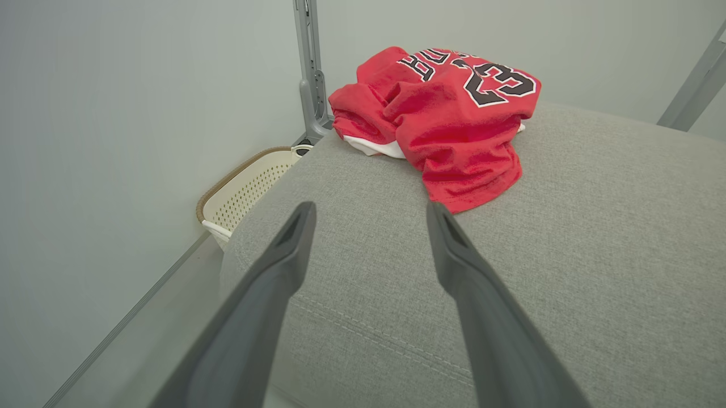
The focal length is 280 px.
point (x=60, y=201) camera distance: 34.9 centimeters
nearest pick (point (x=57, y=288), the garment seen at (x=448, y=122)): the garment seen at (x=448, y=122)
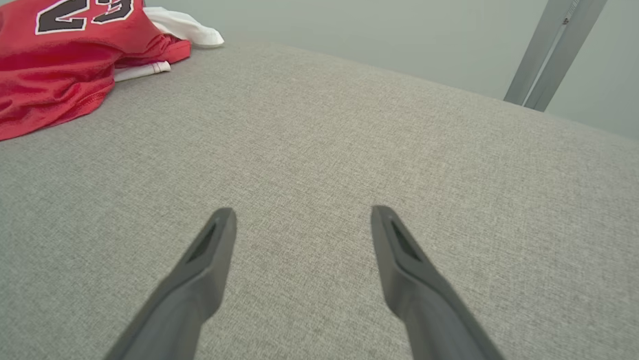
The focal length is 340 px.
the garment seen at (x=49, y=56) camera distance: 29.5 centimeters
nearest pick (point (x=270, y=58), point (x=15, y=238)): point (x=15, y=238)
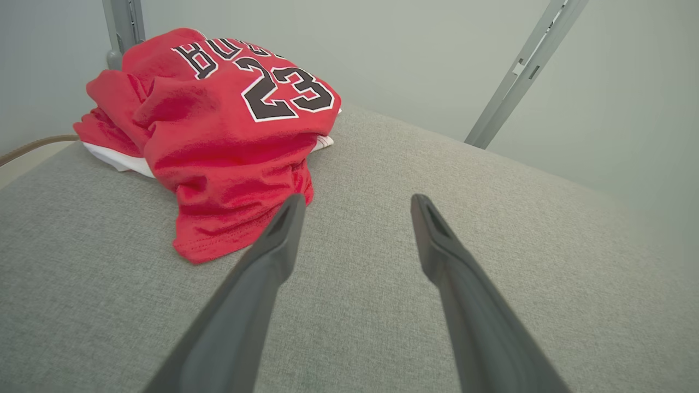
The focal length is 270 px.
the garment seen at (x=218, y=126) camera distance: 20.5 centimeters
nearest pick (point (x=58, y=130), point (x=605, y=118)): point (x=58, y=130)
